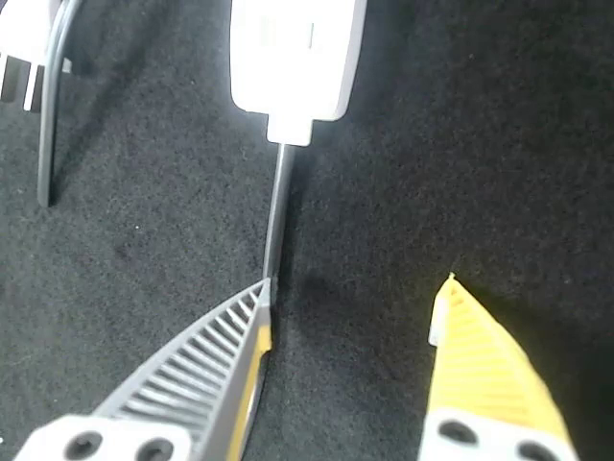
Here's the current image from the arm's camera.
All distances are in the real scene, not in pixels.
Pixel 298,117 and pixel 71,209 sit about 8.8cm from each other.
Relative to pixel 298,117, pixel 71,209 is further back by 3.6cm.
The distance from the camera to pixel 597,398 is 11.2cm.
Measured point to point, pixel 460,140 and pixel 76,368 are 14.8cm apart.
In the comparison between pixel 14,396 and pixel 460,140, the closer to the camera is pixel 460,140.
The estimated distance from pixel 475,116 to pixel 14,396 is 18.8cm.
